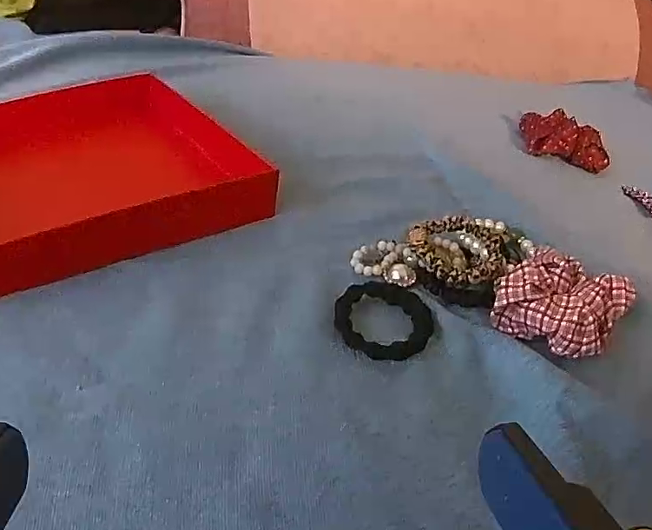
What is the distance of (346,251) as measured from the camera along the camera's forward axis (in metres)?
0.336

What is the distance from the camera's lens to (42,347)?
0.792ft

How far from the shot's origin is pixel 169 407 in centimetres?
22.6

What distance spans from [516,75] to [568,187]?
0.374 metres

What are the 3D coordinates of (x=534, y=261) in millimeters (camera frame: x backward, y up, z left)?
(-307, 3, -127)

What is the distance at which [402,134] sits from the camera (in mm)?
492

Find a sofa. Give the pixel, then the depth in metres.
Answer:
(416, 14), 0.692 metres

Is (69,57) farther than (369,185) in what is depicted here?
Yes

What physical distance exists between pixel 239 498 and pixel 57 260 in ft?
0.563

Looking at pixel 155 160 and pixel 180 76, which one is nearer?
pixel 155 160

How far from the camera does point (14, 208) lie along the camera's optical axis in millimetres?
331

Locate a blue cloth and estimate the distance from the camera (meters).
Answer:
[173, 474], 0.200 meters

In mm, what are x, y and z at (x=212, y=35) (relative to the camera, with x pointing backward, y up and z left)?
(-707, 333, 156)

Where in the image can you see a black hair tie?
(383,320)

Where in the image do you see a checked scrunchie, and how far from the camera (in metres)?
(563,301), 0.267 metres

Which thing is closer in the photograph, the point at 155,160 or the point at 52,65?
the point at 155,160

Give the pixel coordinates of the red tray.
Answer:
[95,248]

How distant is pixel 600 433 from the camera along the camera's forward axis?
0.222 meters

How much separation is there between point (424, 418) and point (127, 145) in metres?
0.330

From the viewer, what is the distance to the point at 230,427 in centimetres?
22.1

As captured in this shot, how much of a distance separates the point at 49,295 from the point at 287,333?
136 millimetres

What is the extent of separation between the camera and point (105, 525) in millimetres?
178
